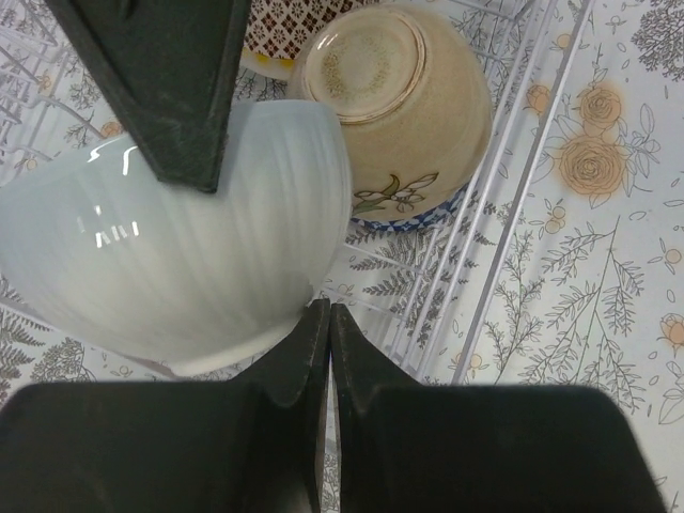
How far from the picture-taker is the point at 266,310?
121mm

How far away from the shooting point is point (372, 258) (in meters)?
0.283

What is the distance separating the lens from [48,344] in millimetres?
296

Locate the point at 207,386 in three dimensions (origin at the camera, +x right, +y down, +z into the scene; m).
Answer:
(-0.010, 0.010, 0.034)

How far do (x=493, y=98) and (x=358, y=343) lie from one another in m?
0.247

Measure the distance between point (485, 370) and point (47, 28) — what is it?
0.407 meters

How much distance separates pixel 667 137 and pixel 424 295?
0.627ft

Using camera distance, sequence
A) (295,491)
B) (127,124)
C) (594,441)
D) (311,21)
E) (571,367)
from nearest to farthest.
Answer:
(594,441) → (295,491) → (127,124) → (311,21) → (571,367)

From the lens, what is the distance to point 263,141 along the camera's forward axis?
0.107 metres

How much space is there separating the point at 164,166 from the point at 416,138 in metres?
0.131

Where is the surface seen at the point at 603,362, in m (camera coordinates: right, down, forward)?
(0.172, 0.065, 0.264)

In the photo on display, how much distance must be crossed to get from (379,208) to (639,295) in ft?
0.603

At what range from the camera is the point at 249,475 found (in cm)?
3.1

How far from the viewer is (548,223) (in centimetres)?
27.5

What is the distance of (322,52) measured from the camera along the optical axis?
20.0 centimetres

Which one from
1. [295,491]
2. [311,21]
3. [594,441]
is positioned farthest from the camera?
[311,21]

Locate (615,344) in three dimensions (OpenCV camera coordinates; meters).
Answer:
(0.180, 0.054, 0.265)

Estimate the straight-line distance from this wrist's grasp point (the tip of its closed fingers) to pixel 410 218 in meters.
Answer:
0.115

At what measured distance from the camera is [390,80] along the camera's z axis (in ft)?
0.614

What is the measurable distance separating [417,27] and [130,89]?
0.488 ft

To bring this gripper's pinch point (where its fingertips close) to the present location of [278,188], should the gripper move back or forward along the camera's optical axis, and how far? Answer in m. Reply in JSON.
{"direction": "back", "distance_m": 0.038}

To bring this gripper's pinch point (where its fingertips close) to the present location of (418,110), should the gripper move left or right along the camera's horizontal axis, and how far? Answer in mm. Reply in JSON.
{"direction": "right", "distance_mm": 39}

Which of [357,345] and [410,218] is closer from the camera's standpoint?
[357,345]

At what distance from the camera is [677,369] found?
0.261 meters

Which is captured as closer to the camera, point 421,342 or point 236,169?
point 236,169

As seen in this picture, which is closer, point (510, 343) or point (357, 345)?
point (357, 345)

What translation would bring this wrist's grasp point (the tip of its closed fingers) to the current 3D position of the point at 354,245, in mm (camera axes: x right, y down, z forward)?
(15, -28, 135)
